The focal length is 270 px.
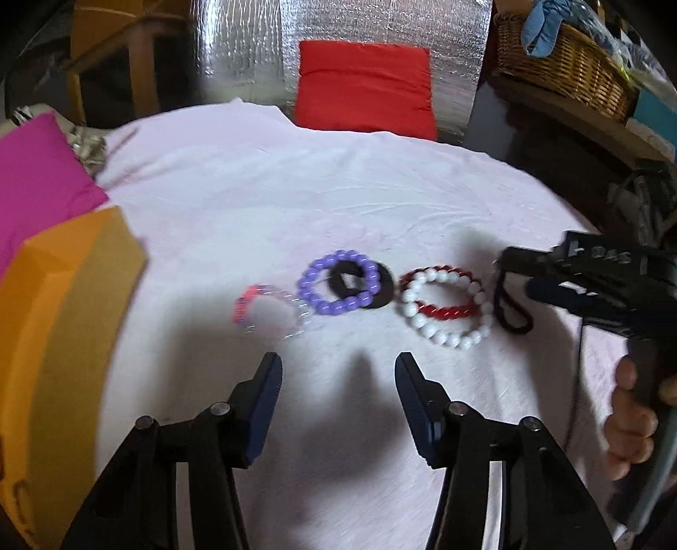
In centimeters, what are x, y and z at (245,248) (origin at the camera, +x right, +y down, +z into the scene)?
(-8.1, -2.4, 22.3)

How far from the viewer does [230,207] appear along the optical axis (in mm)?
270

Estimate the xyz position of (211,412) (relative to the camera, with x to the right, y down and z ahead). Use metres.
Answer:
(-0.041, 0.043, 0.069)

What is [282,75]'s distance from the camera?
2.300ft

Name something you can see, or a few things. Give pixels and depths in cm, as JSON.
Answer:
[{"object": "pale pink cloth-covered worktop", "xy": [336, 201], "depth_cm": 28.2}, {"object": "red square cushion", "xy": [363, 84], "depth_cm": 60.3}]

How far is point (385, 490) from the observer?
10.0cm

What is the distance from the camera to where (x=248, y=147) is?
426mm

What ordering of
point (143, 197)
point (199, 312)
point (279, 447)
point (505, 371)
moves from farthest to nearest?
point (143, 197) → point (199, 312) → point (505, 371) → point (279, 447)

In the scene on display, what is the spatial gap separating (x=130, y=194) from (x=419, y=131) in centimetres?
69.6

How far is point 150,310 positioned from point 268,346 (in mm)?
107

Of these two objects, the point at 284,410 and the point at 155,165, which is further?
the point at 155,165

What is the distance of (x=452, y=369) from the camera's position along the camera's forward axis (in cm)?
15.2

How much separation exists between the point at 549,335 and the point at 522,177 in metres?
0.464

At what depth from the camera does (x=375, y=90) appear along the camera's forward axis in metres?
0.604

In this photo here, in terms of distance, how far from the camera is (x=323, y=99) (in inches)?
23.80

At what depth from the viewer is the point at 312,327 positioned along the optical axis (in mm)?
171

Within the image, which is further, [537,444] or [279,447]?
[279,447]

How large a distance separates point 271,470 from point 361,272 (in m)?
0.142
